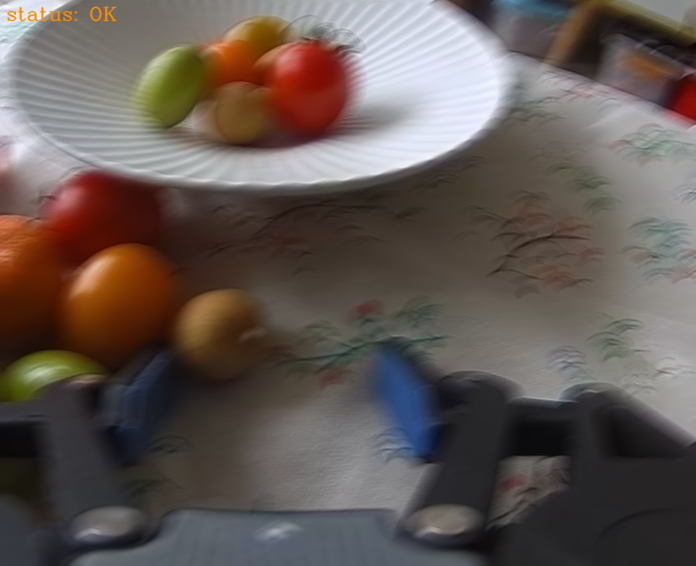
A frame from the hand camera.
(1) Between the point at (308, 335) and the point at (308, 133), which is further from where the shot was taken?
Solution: point at (308, 133)
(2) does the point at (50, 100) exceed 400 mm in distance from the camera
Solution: nope
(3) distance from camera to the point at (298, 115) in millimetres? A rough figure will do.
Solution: 208
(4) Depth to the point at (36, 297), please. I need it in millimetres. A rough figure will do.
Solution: 139
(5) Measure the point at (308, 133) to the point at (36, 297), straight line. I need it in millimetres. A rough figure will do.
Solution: 120
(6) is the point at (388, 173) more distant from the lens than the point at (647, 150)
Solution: nope
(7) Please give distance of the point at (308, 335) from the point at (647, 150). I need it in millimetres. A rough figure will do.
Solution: 210
